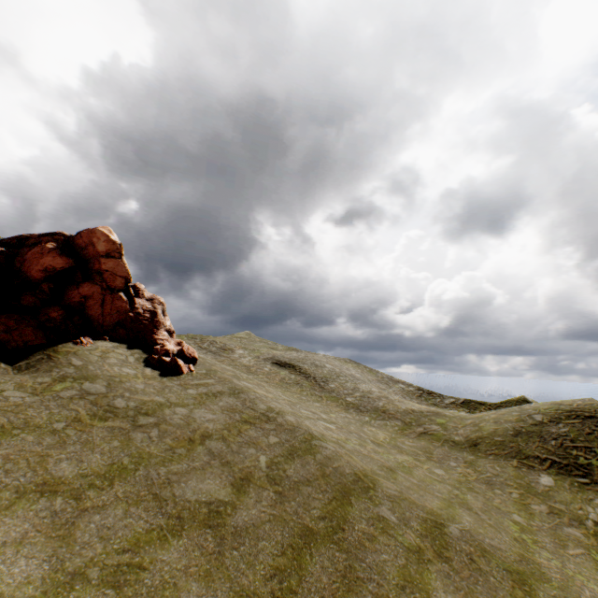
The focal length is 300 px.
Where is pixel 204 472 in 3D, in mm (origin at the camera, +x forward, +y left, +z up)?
(12242, 3883, -7097)

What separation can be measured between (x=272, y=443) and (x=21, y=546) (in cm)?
953

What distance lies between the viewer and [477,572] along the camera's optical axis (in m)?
11.1

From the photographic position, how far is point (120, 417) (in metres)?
13.8

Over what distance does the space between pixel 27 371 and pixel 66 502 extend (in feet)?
30.3

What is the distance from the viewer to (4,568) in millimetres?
7082

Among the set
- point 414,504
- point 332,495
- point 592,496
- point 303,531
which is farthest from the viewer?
point 592,496

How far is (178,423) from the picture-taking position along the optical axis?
14641 mm

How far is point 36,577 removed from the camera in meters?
7.18

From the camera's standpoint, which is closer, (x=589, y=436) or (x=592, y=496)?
(x=592, y=496)

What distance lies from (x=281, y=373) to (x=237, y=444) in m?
25.9

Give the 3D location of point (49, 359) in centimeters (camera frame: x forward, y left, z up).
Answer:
(1622, 1351, -327)

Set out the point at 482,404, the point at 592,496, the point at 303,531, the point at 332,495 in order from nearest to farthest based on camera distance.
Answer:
the point at 303,531 → the point at 332,495 → the point at 592,496 → the point at 482,404

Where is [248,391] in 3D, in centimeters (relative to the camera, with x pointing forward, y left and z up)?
(2030, 346, -625)

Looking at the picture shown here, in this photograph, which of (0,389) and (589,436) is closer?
(0,389)

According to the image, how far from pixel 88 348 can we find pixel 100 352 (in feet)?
2.45

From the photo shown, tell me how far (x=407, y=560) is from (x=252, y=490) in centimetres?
612

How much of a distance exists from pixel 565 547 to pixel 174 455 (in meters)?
19.2

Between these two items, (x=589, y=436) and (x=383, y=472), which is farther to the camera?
(x=589, y=436)

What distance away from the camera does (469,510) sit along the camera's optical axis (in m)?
15.7

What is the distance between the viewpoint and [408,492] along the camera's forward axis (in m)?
14.9

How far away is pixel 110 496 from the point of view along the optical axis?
9.98 metres

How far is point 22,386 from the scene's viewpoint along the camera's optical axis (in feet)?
44.7
